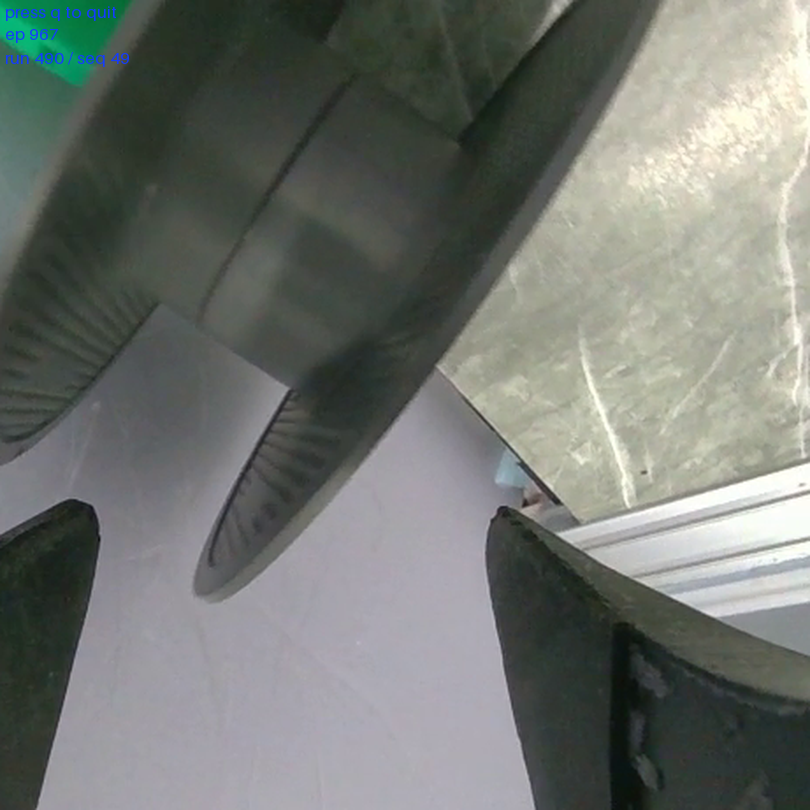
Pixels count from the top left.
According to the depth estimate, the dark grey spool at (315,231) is 7.1 in from the camera.
